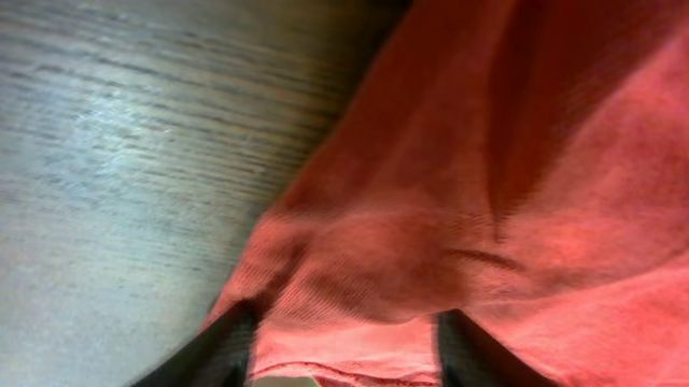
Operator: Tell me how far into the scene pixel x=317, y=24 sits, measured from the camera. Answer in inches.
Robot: Its depth is about 1.8 inches.
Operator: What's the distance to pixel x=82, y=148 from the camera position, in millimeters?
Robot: Roughly 63 millimeters.
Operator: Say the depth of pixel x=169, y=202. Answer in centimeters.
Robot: The camera is 7.1 centimeters from pixel x=169, y=202.
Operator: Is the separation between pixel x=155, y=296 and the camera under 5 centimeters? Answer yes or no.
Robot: no
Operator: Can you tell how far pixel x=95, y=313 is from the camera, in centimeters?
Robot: Roughly 11.1 centimeters.
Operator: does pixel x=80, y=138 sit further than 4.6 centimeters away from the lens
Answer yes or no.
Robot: yes
